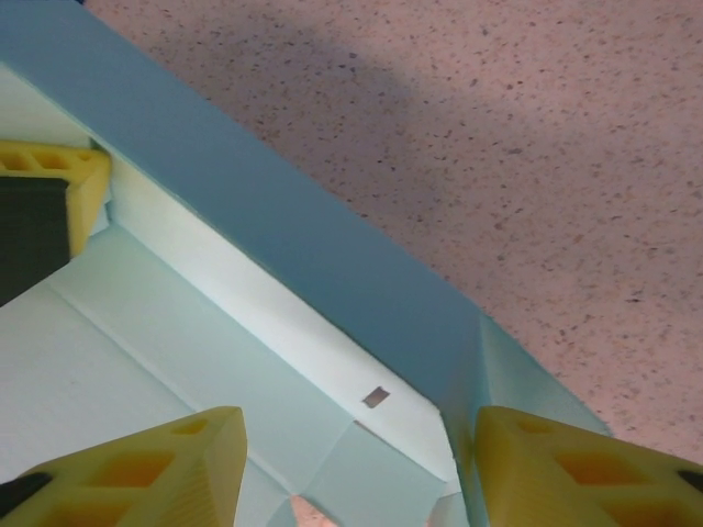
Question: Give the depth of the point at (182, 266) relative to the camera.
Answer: Approximately 18.9 centimetres.

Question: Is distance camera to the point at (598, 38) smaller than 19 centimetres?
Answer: no

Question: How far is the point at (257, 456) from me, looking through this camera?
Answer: Around 17.1 centimetres.

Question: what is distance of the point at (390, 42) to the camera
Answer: It's roughly 25.1 centimetres from the lens.

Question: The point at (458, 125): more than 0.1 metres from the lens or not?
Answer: yes

